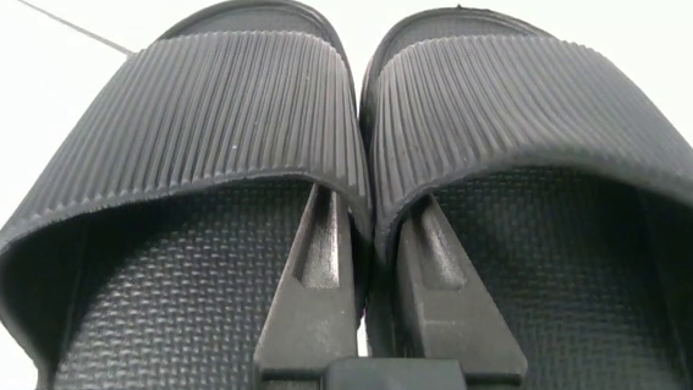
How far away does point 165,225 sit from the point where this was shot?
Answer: 14.1 centimeters.
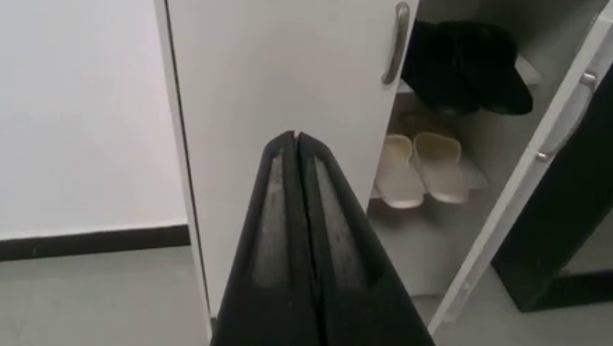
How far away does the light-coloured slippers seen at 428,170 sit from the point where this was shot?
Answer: 77.5 centimeters.
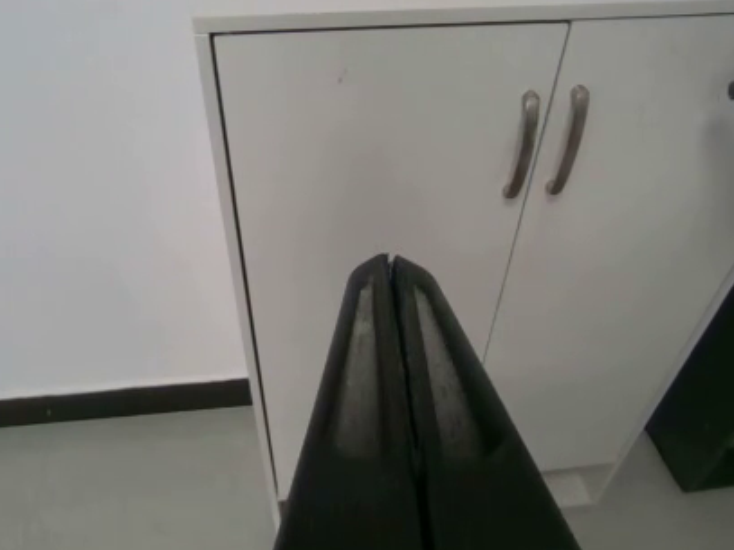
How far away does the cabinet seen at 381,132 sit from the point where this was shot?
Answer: 42.8 centimeters.
